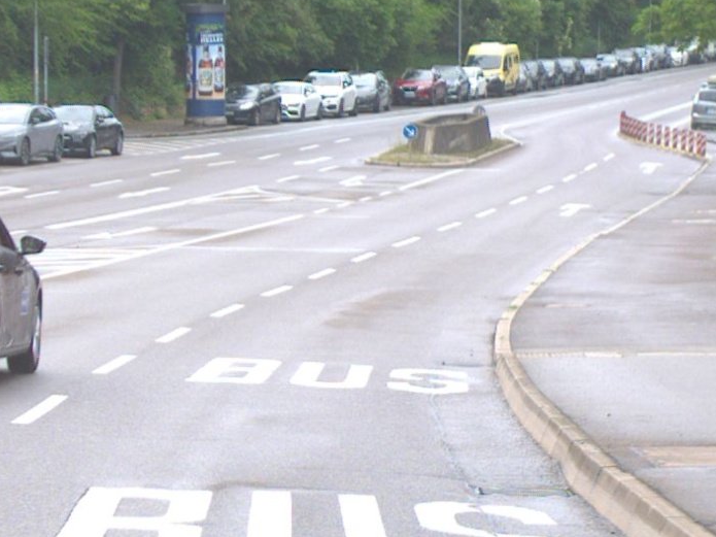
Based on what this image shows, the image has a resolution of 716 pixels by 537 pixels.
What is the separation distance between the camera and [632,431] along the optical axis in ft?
65.1

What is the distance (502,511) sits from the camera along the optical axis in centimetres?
1711

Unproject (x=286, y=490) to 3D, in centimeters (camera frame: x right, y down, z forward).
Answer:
(-35, 109, 1745)

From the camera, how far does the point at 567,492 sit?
18.6 meters

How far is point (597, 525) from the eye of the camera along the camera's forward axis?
1642 cm

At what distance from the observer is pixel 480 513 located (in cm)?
1666

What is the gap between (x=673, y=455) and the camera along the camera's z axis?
1820 centimetres

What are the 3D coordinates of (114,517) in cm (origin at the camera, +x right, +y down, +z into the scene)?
(-109, 111, 1582)

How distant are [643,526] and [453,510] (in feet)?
3.98

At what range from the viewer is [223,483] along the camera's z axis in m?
17.7

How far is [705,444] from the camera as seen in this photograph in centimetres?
1908

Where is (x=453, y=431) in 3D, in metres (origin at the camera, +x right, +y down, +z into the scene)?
(0.61, 1.03, 22.56)

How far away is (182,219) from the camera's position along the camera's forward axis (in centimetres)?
6604
